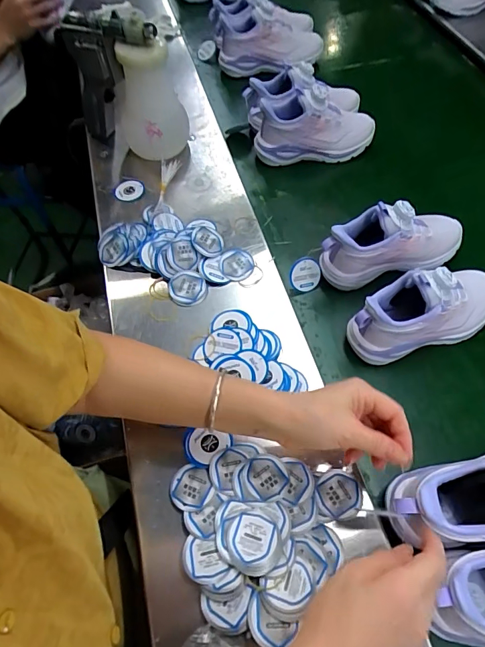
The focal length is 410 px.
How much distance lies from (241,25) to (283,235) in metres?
0.409

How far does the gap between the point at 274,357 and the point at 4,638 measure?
34.2 cm

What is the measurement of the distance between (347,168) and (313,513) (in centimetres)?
55.5

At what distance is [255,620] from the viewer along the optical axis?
357 mm

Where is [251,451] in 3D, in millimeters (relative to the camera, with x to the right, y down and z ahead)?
(10, 137, 439)

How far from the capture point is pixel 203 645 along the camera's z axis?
35.3cm

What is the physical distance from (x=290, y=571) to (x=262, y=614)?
0.136ft

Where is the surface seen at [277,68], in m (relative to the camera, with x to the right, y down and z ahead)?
(0.063, -0.460, 0.744)

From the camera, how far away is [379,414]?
1.204 feet

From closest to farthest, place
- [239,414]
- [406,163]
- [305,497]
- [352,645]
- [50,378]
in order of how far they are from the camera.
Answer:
[352,645]
[50,378]
[239,414]
[305,497]
[406,163]

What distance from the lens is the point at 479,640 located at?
35.0cm

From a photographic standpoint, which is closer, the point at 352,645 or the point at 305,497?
the point at 352,645

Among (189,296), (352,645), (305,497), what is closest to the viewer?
(352,645)

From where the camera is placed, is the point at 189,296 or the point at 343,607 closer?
the point at 343,607

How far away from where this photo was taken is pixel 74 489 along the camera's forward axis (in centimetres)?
32.9

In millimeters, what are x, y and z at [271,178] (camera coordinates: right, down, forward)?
(49, -246, 700)

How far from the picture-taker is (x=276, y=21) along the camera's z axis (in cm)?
71.8

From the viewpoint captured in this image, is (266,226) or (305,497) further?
(266,226)

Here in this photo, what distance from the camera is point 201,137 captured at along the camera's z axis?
69.4cm

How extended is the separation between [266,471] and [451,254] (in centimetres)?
39.2

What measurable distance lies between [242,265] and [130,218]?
0.605 feet

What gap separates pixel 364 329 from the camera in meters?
0.490

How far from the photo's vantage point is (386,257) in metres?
0.538
